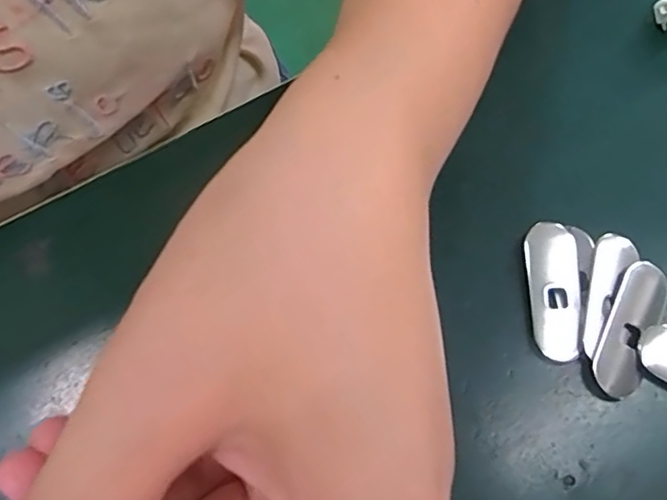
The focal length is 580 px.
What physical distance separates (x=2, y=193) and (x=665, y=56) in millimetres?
290

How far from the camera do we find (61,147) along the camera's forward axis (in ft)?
0.787

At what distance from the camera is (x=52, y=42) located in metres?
0.198

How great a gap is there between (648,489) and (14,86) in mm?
249

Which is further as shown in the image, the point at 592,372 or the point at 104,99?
the point at 104,99

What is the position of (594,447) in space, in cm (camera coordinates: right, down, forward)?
(8.6, 6.5, 18.4)

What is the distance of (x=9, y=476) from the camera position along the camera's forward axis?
0.388ft

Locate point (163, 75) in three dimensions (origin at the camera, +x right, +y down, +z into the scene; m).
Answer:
(-0.070, -0.072, 0.243)

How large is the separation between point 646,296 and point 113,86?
21.2 cm

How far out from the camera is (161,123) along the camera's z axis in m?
0.285

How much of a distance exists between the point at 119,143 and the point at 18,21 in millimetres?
94

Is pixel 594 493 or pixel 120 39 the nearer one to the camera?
pixel 594 493

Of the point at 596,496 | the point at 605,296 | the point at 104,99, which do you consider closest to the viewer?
the point at 596,496

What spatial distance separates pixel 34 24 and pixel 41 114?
3.9 centimetres

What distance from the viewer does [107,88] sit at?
22.6 cm

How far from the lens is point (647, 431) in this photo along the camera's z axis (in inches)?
7.27

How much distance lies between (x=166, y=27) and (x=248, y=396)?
175 mm

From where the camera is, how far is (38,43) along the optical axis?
7.74 inches

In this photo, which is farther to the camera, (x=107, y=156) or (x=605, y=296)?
(x=107, y=156)

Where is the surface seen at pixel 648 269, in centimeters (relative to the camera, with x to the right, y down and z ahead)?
(11.4, 0.7, 20.0)

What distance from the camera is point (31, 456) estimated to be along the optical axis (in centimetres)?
12.0

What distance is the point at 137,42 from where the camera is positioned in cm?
21.7

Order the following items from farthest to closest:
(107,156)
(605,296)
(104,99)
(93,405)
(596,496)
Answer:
(107,156)
(104,99)
(605,296)
(596,496)
(93,405)
